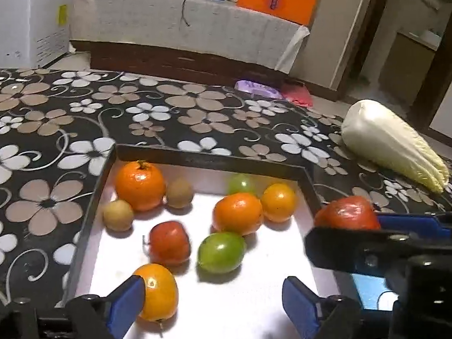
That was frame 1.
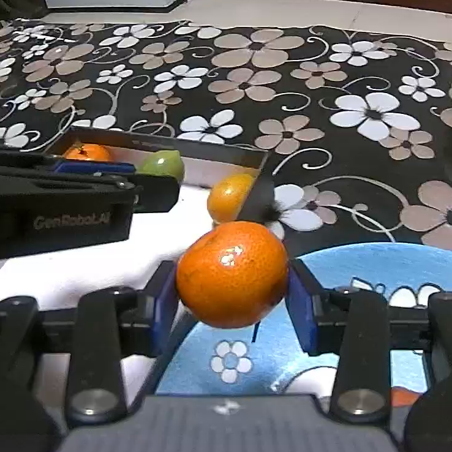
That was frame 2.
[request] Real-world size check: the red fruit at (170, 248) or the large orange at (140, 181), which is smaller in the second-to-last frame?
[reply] The red fruit.
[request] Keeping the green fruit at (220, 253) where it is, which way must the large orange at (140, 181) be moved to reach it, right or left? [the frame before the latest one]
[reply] Right.
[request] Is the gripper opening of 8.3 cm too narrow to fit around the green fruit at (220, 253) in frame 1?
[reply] No.
